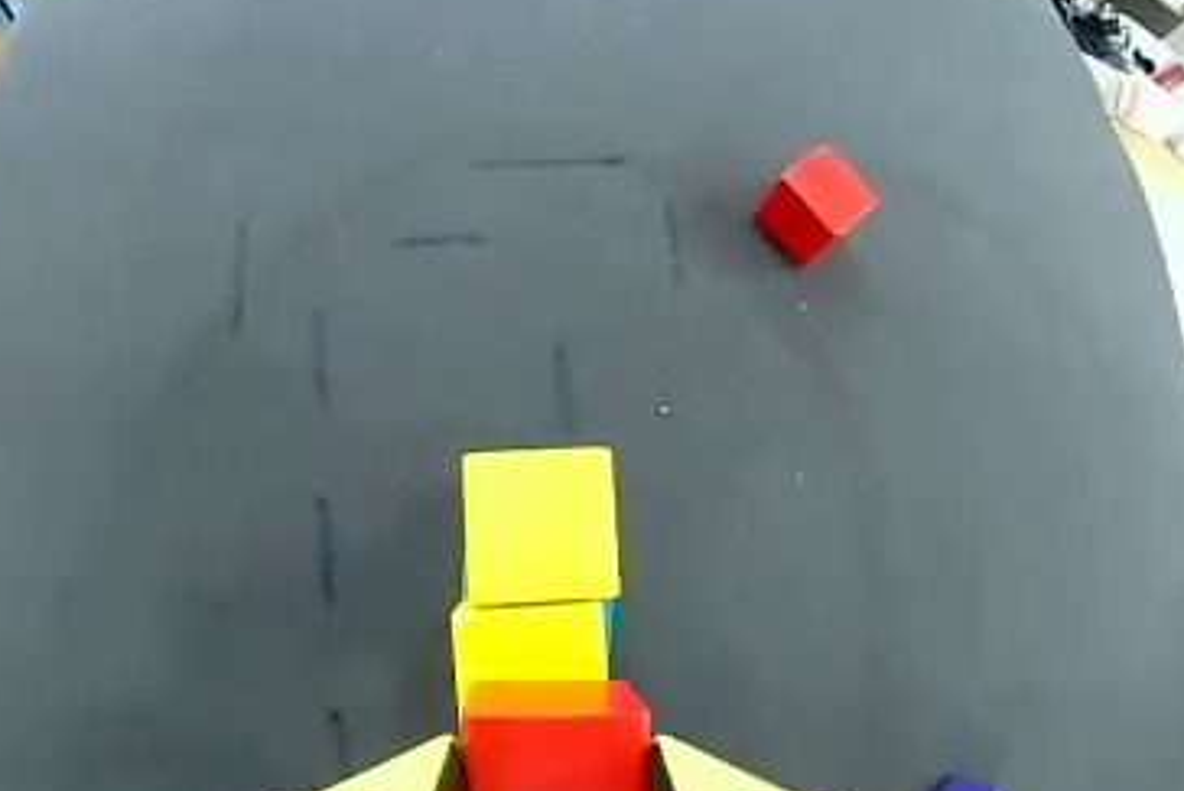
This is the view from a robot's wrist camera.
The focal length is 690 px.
A gripper closing on the yellow cubes needs an opening of about 30 mm.
Of the yellow cubes and the red cube, the camera is farther from the yellow cubes.
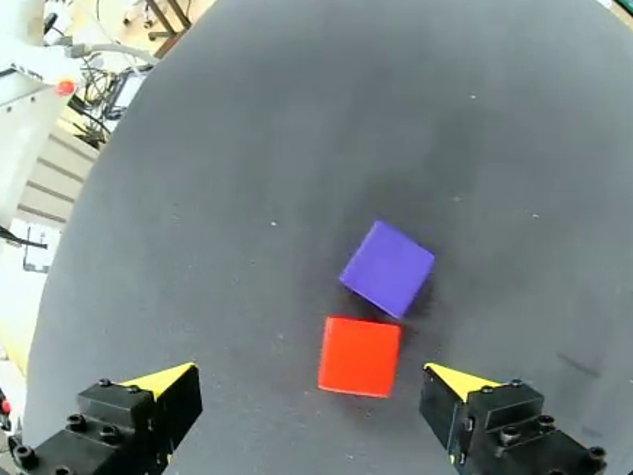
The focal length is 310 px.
A gripper closing on the red cube needs an opening of about 30 mm.
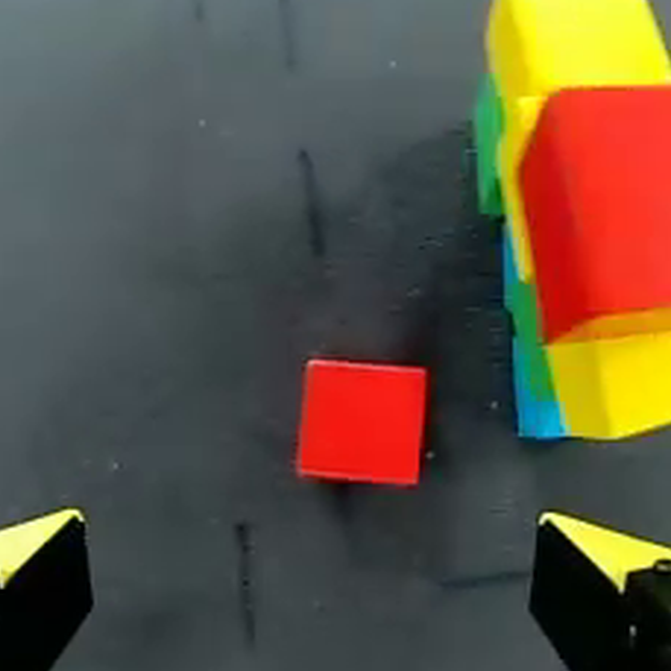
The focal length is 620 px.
A gripper closing on the loose red cube needs an opening of about 31 mm.
